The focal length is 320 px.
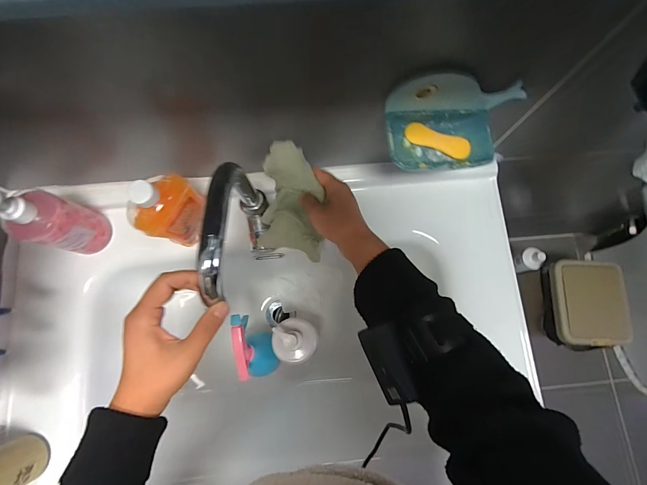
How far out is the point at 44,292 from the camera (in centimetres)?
49.5

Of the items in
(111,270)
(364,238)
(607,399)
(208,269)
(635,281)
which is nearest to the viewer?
(208,269)

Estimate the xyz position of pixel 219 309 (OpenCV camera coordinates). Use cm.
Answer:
(-9.7, 6.3, 29.4)

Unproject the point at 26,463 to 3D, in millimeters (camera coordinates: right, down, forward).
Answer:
(-394, 294, 420)

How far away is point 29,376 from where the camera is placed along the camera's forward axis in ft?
1.594

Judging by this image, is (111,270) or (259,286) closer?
(111,270)

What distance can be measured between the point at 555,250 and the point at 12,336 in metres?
1.900

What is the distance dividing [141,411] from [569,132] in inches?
29.85

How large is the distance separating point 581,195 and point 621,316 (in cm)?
50.9

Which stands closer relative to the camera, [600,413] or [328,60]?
[328,60]

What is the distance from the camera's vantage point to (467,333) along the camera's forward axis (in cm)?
29.8

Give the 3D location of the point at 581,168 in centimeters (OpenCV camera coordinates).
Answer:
(100.7, -28.7, 123.2)

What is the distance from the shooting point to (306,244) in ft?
1.381

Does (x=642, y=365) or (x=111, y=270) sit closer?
(x=111, y=270)

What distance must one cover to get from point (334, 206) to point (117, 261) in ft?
1.322

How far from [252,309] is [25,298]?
0.370 m

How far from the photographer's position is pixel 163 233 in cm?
41.3

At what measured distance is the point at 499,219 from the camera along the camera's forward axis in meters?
0.538

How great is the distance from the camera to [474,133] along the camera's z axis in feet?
1.272

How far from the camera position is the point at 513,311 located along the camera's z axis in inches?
19.92

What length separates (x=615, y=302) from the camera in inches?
40.13

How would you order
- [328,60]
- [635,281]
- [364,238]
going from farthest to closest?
[635,281]
[328,60]
[364,238]

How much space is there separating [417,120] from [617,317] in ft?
3.657
